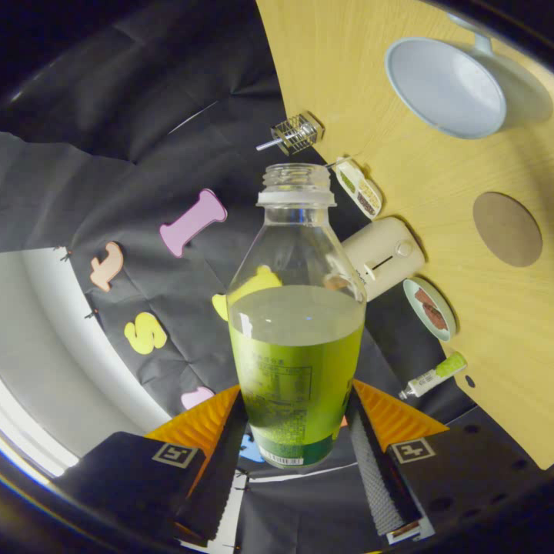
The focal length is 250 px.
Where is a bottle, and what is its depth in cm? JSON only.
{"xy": [295, 298], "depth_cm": 9.2}
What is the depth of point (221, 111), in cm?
71.6
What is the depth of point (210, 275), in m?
0.881
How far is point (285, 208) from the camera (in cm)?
9.6
